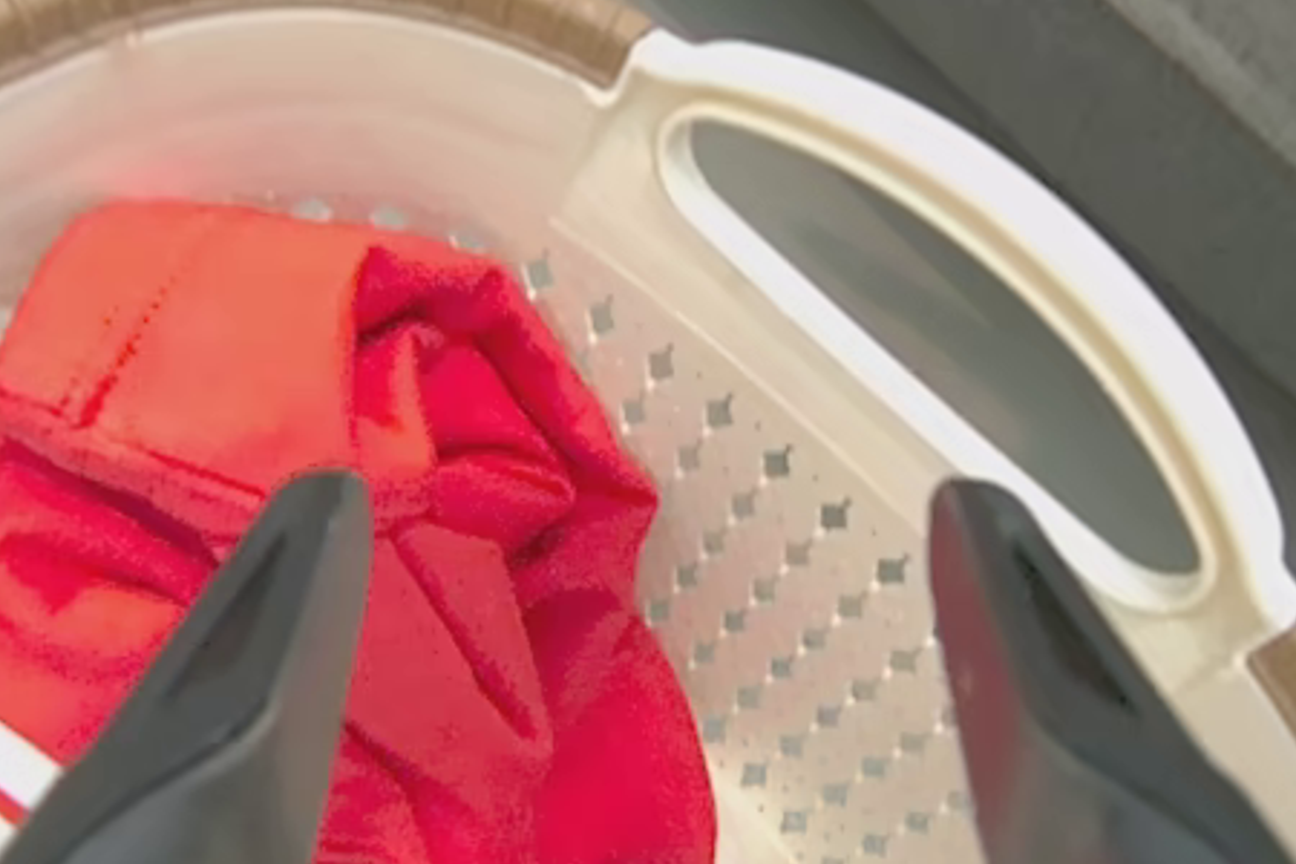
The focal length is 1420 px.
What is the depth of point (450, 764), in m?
0.218
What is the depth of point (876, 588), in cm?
23.1
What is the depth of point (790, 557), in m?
0.243
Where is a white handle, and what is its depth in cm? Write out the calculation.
Location: (701, 82)
Edges: (628, 61), (1280, 550)
Size in the image = √((1280 - 628)² + (550 - 61)²) = 815 px
True size ≈ 10.6 cm
Distance from the camera = focal length × true size / size in the image = 1420 × 10.6 / 815 = 18.5 cm
